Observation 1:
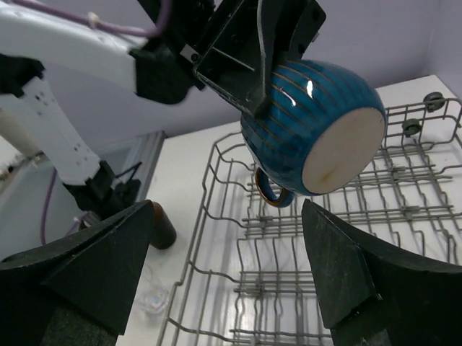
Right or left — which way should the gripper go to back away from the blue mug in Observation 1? Left
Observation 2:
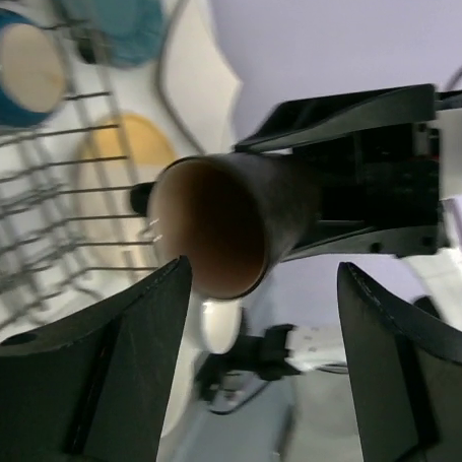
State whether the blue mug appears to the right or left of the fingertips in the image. Left
